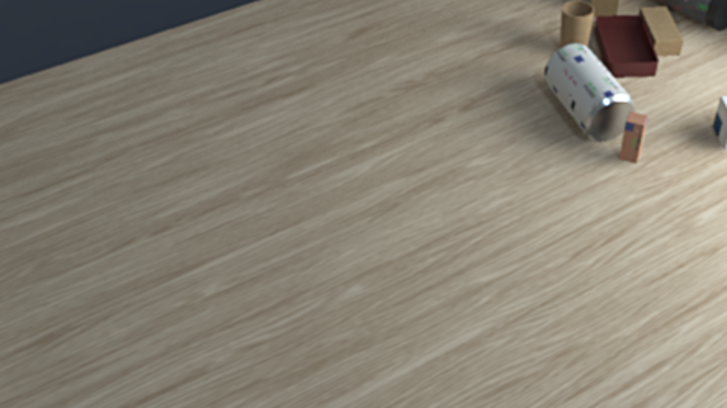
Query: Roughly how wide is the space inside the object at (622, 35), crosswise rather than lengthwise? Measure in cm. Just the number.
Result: 6
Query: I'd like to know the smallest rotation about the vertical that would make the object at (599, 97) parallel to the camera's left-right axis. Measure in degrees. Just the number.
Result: 74
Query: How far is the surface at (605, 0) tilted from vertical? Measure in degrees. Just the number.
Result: 0
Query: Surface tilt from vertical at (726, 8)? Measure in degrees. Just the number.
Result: 1
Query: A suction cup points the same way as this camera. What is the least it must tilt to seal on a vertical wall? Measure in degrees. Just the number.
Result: 43
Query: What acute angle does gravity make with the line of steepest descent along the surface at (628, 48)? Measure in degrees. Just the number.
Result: 90
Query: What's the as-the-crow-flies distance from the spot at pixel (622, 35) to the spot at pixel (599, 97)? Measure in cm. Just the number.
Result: 24
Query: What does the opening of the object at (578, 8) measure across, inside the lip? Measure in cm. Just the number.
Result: 4
